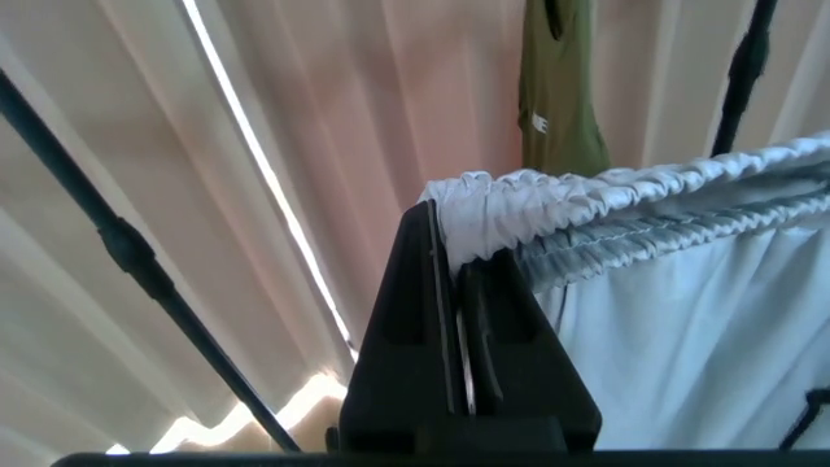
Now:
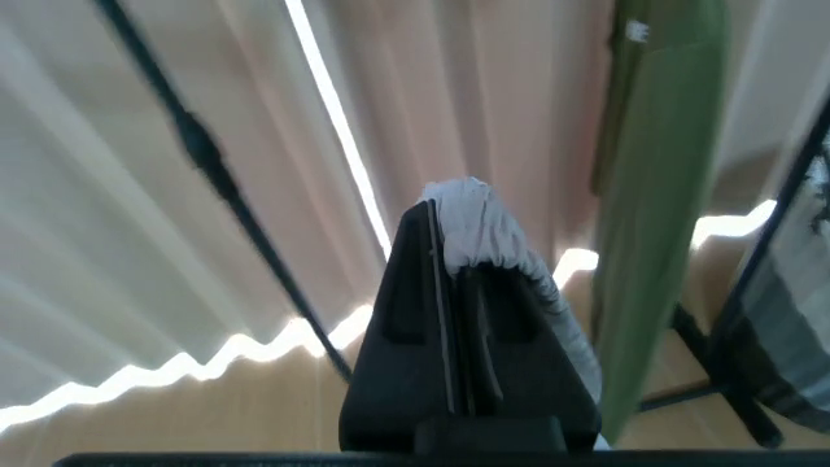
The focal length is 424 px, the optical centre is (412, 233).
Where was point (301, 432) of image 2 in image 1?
out of view
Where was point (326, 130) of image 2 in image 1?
[268, 208]
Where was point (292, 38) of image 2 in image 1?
[229, 125]
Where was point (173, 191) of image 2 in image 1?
[107, 276]
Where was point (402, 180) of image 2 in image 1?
[348, 251]
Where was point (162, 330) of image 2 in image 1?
[96, 422]
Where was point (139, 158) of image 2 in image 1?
[69, 246]
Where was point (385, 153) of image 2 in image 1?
[329, 226]
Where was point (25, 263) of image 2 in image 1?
out of view
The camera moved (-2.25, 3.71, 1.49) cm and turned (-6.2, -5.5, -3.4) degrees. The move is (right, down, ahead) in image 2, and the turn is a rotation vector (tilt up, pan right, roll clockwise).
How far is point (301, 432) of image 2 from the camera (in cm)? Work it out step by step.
Same point in image 1: out of view, so can't triangulate
Estimated depth ~ 96.0 cm
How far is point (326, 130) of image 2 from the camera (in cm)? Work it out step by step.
Same point in image 1: (268, 208)
Lens distortion: small
Corrected for the turn = (268, 208) rotated by (6.2, 5.5, 3.4) degrees = (314, 156)
Shift in y = 156 - 130 = 26 px
Pixels from centre = 156 - 233 = -77 px
Depth = (focal length * move down - pixels from centre * move ahead) / shift = (424 * 3.71 - (-77) * 1.49) / 26 = (1573.04 - (-114.73)) / 26 = 1687.77 / 26 = 64.9 cm
